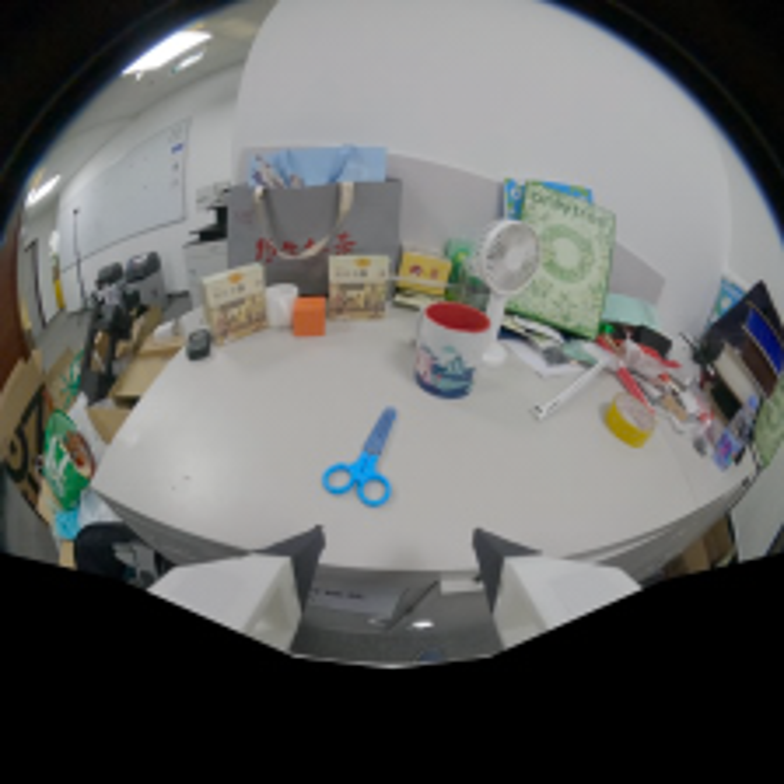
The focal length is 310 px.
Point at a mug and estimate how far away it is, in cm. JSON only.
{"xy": [453, 337], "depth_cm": 32.2}
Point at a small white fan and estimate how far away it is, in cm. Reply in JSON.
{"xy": [509, 253], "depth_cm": 35.3}
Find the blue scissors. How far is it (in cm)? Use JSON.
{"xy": [362, 470], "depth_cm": 27.9}
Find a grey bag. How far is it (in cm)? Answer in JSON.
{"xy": [295, 232], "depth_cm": 44.7}
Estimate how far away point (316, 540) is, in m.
0.12
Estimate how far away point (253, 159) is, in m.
0.42
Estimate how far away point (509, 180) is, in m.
0.49
